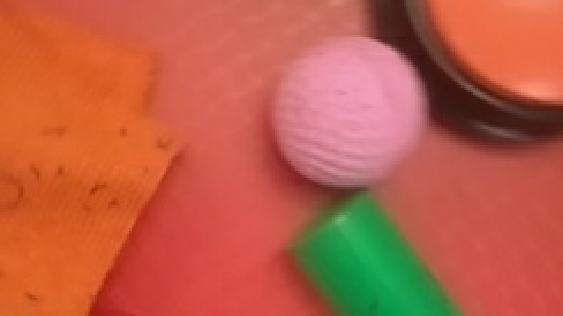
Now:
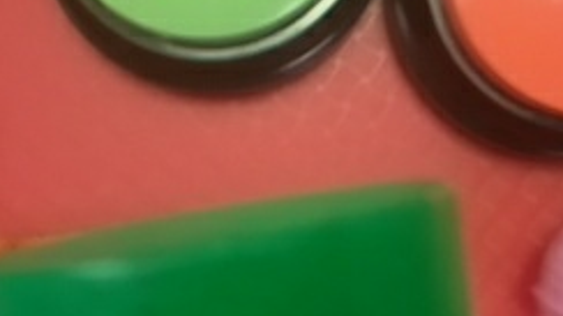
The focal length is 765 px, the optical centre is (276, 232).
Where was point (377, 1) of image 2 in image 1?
out of view
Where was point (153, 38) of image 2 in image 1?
out of view
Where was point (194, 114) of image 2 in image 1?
out of view
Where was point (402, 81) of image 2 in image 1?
[363, 23]
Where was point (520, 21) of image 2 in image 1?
out of view
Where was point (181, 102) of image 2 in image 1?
out of view
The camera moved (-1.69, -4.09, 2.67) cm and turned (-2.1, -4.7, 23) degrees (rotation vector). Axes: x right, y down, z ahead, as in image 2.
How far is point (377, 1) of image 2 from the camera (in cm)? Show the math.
Match in image 1: out of view, so can't triangulate
Depth by eye ≈ 19.8 cm
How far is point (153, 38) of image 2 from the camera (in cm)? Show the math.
Match in image 1: out of view, so can't triangulate
Depth by eye ≈ 17.6 cm
